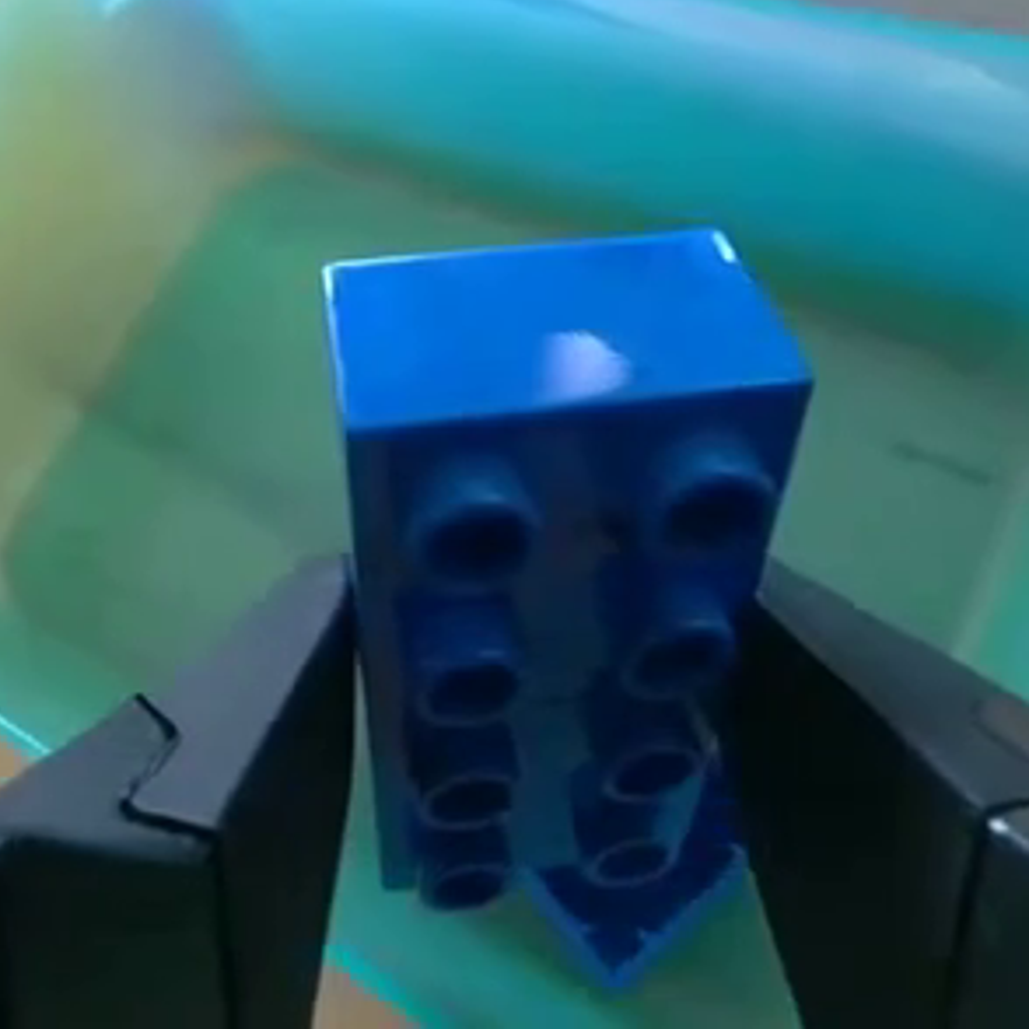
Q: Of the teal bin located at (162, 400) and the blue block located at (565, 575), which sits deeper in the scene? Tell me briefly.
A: Probably the teal bin.
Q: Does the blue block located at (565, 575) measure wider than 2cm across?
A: Yes.
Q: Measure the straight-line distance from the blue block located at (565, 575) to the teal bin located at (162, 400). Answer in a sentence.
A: My estimate is 16.4cm.
